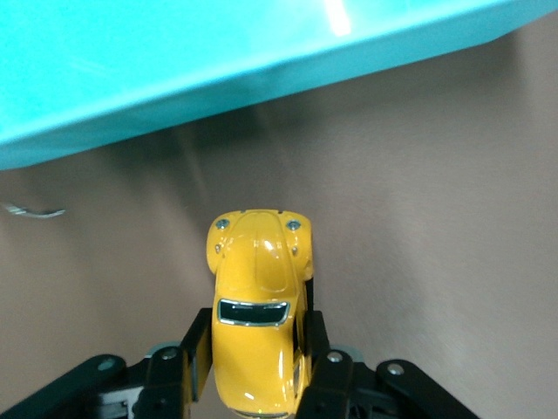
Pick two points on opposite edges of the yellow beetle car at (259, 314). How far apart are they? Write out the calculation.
True span ≈ 3.8 cm
Edges: (213, 314), (303, 314)
Span in pixels = 303 - 213 = 90 px
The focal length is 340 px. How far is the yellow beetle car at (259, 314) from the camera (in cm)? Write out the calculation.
Depth = focal length × true span / span in pixels = 340 × 3.8 / 90 = 14.4 cm
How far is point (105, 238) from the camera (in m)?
0.223
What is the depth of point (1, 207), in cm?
22.9
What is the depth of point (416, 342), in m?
0.209
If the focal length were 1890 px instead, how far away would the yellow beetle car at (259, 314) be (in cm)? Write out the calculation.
Depth = focal length × true span / span in pixels = 1890 × 3.8 / 90 = 79.8 cm
